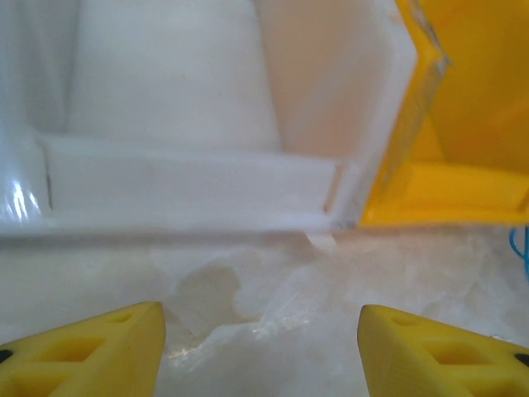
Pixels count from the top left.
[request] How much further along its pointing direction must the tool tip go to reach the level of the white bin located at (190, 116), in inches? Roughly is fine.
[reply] 4 inches
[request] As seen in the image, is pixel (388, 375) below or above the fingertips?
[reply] Below
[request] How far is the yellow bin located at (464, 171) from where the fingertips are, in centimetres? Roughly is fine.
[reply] 11 centimetres
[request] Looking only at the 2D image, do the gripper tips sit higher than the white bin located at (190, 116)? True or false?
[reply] False
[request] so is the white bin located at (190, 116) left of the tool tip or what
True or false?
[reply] True
